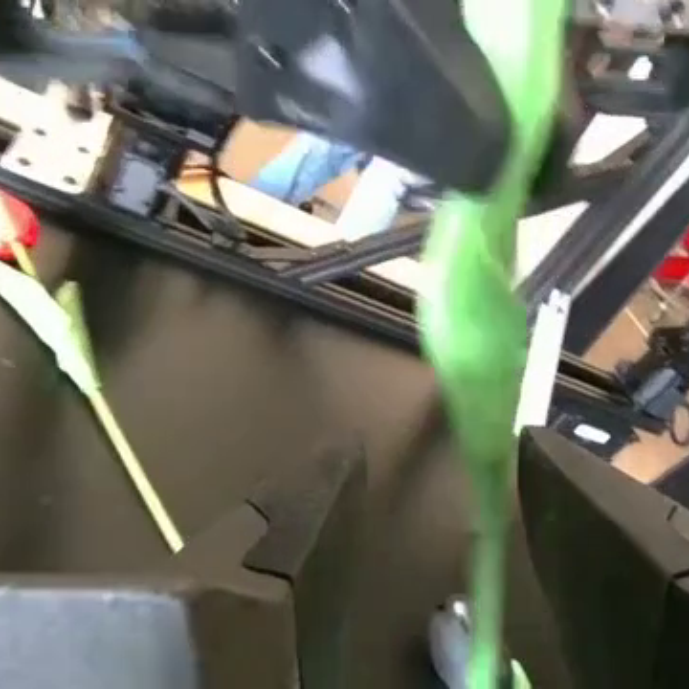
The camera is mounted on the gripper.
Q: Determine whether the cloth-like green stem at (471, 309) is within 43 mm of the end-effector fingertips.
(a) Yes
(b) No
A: (a)
